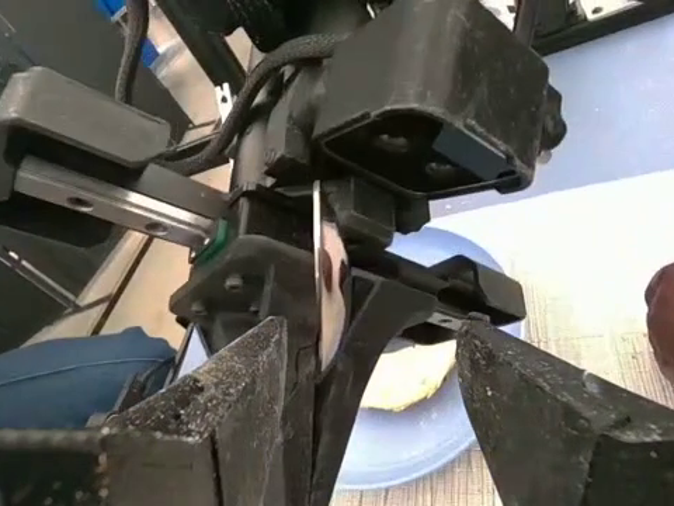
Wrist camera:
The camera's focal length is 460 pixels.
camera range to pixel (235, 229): 12.0 centimeters.
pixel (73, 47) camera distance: 251.7 centimeters.
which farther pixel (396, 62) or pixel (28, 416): Pixel (28, 416).
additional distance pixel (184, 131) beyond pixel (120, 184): 320.3 centimeters.
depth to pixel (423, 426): 27.3 centimeters.
